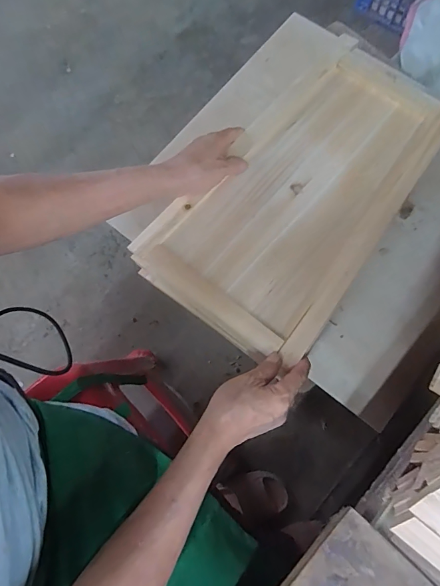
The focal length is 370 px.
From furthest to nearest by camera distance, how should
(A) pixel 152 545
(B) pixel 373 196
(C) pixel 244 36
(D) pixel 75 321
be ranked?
(C) pixel 244 36 > (D) pixel 75 321 > (B) pixel 373 196 > (A) pixel 152 545

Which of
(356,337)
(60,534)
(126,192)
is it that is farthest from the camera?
(356,337)

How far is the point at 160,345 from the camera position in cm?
105.3

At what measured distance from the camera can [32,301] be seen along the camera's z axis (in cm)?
105.1

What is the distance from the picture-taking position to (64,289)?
1073mm

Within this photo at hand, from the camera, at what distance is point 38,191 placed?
1.225 feet

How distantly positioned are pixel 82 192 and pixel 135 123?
3.189ft

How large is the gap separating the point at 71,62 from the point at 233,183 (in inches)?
45.86

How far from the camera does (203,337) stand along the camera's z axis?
1.037 m

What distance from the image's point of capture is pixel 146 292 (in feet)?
3.531

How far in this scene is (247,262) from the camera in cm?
47.7

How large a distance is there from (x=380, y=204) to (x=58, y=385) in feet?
1.695

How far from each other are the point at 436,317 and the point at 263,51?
0.616 meters

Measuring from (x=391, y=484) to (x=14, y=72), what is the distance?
5.250 feet

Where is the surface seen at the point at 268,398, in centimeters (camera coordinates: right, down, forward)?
(4.9, 10.6, 37.1)

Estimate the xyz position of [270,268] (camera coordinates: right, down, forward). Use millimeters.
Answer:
(66, -32, 475)

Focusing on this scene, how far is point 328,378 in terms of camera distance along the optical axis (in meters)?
0.593

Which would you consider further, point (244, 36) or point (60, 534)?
point (244, 36)

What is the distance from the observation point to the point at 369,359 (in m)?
0.597

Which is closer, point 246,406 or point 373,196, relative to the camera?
point 246,406

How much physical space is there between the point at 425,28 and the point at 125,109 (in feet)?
2.949

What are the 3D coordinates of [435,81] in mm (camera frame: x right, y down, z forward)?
(445, -435, 759)

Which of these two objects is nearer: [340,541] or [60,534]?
[340,541]
